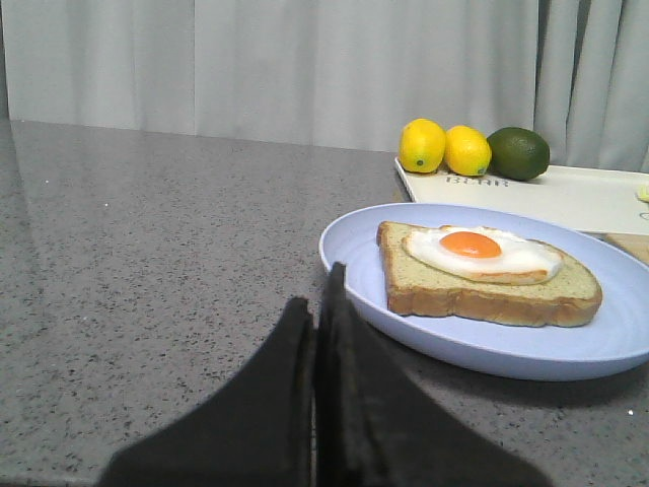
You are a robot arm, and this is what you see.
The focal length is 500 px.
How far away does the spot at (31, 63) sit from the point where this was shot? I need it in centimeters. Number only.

74.5

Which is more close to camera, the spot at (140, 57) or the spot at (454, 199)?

spot at (454, 199)

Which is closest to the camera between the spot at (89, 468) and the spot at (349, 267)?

spot at (89, 468)

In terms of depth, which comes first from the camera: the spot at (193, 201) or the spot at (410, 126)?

spot at (193, 201)

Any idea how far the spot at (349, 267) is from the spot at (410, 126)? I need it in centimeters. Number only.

34.7

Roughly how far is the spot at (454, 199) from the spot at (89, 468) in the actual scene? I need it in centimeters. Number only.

45.6

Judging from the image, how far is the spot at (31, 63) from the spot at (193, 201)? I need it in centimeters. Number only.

44.6

